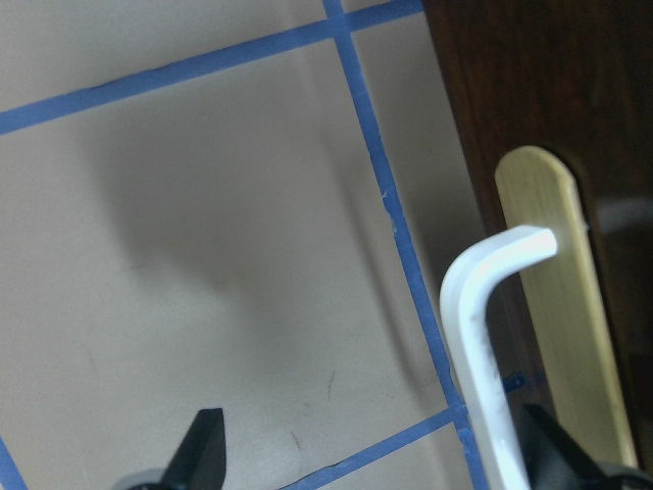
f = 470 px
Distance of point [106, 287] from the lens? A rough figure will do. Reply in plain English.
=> It's 24 cm away.
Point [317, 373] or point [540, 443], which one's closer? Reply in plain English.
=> I'd say point [540, 443].
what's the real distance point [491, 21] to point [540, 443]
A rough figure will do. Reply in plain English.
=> Just about 12 cm.
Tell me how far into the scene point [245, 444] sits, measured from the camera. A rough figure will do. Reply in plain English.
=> 27 cm.
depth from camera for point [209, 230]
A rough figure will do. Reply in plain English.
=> Roughly 25 cm.
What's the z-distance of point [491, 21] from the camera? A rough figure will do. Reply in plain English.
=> I'd say 14 cm.
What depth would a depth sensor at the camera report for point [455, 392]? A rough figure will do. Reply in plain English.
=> Roughly 30 cm.
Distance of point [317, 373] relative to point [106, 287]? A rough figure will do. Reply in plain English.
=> Just about 12 cm.
